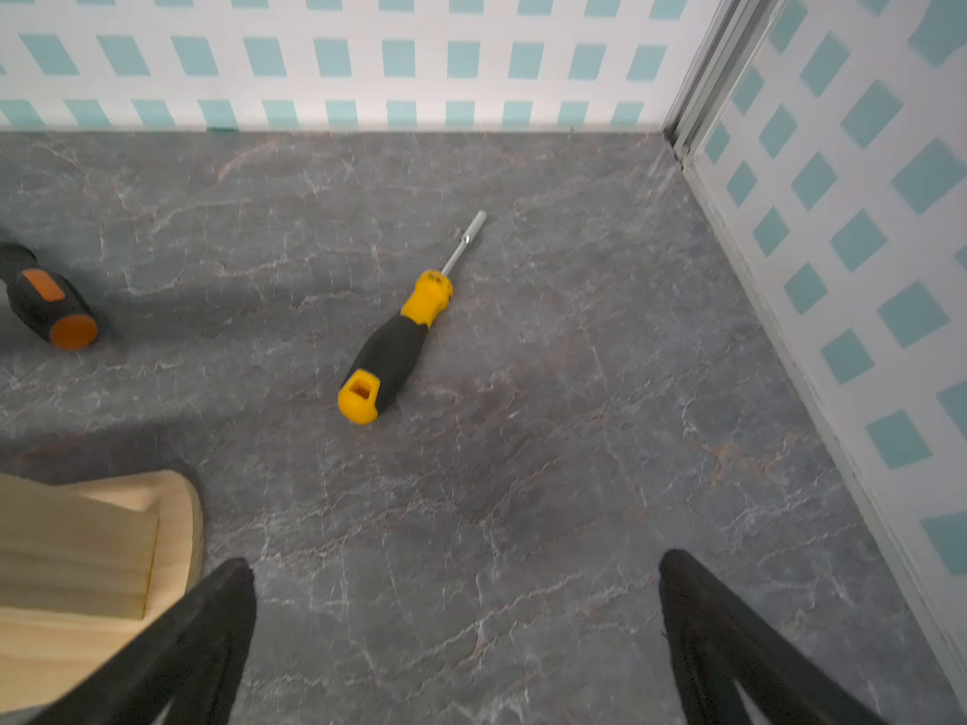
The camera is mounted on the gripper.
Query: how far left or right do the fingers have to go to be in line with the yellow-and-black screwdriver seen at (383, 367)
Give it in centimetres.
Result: left 4.4 centimetres
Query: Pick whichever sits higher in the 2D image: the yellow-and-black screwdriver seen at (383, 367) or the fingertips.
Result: the yellow-and-black screwdriver seen at (383, 367)
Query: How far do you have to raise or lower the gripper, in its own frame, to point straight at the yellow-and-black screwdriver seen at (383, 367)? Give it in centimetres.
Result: down 2.7 centimetres
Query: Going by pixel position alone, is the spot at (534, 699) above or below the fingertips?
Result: below
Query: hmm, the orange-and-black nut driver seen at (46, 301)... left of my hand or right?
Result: left
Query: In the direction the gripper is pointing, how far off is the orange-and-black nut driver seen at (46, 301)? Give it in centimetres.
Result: roughly 17.5 centimetres
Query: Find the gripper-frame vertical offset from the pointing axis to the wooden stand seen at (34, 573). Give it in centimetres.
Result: down 3.8 centimetres
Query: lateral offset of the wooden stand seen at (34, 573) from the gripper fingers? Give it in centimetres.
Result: left 14.5 centimetres
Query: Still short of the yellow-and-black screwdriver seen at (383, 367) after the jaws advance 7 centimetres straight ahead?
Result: yes
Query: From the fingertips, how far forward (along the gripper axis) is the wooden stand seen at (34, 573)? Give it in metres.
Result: roughly 0.033 metres
